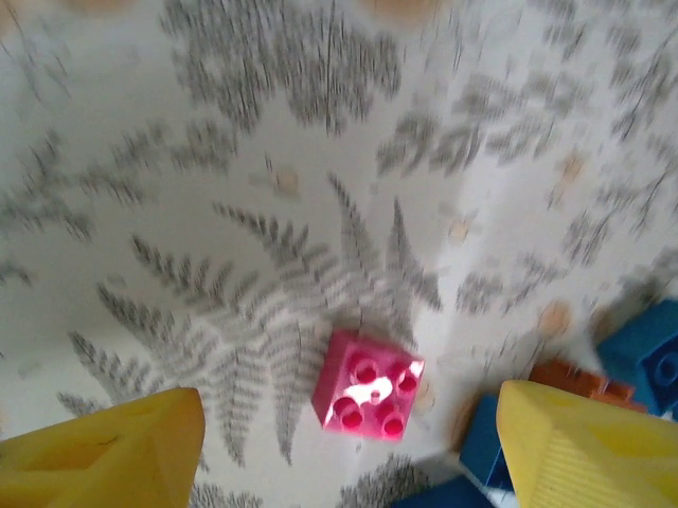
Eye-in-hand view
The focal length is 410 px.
Between the pink lego located at <368, 381> and the blue lego located at <639, 357>, which sits closer to the tool tip?

pink lego

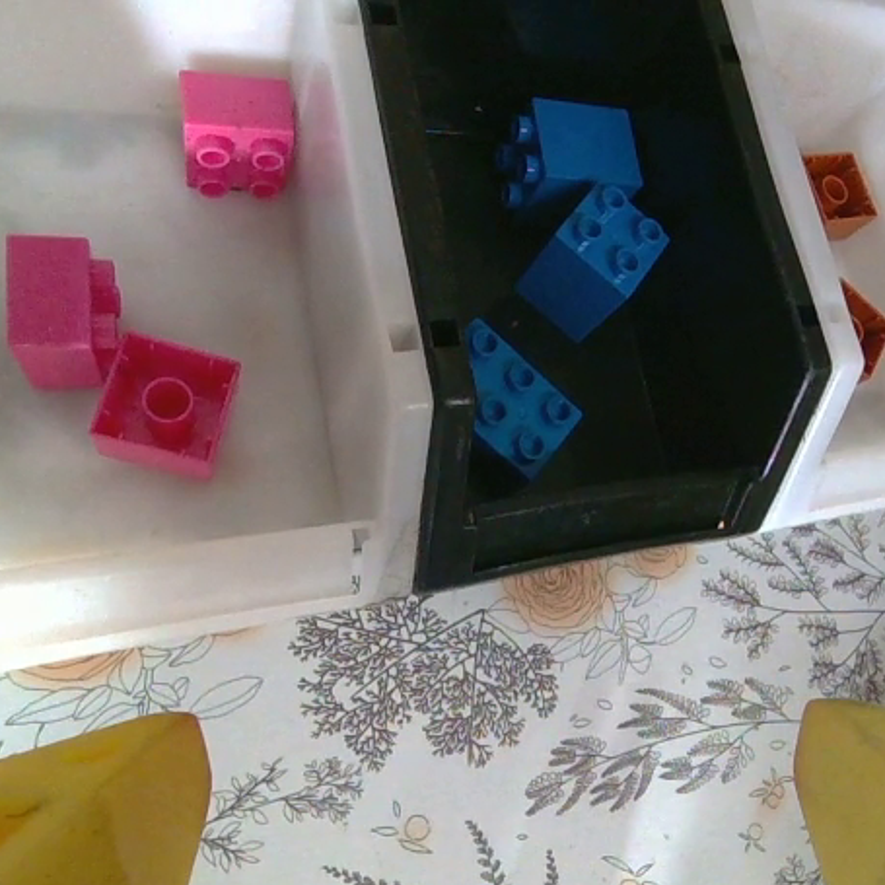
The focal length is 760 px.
Between the pink brick located at <63, 300> and the pink lego located at <236, 117>, which sits closer to the tool tip?

pink brick

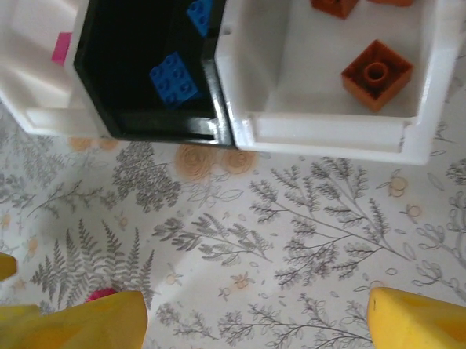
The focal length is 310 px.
Between the blue lego located at <171, 78> and the orange-brown lego located at <379, 74>, which sits closer to the tool tip?

orange-brown lego

